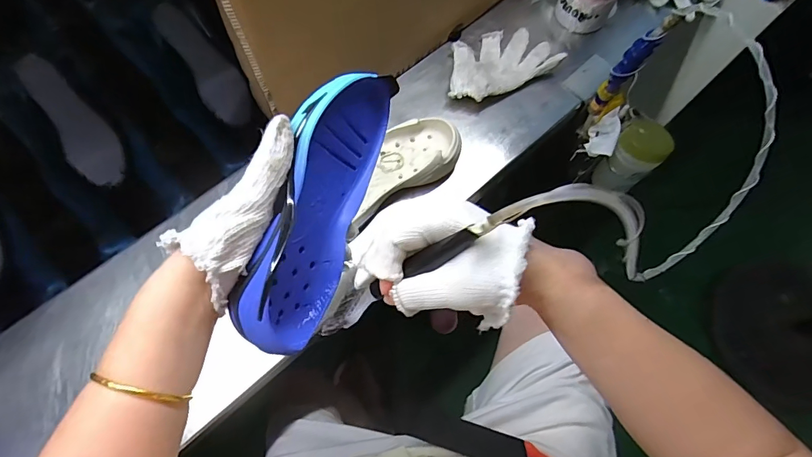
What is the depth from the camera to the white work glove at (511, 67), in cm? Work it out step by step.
Opposite edges: (450, 86), (567, 53)
Actual size across the line of sight ≈ 18.1 cm
Size in the image = √((567 - 450)² + (86 - 53)²) = 122 px
Focal length ≈ 430 px
Distance from the camera = focal length · actual size / size in the image = 430 · 18.1 / 122 = 63.8 cm
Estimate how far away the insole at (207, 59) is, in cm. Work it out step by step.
Opposite edges: (167, 3), (244, 124)
Actual size across the line of sight ≈ 21.5 cm
Size in the image = √((244 - 167)² + (124 - 3)²) = 143 px
Distance from the camera = focal length · actual size / size in the image = 430 · 21.5 / 143 = 64.7 cm
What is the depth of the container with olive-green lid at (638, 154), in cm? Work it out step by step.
Opposite edges: (660, 124), (606, 189)
Actual size across the line of sight ≈ 14.0 cm
Size in the image = √((660 - 606)² + (189 - 124)²) = 85 px
Distance from the camera = focal length · actual size / size in the image = 430 · 14.0 / 85 = 70.8 cm
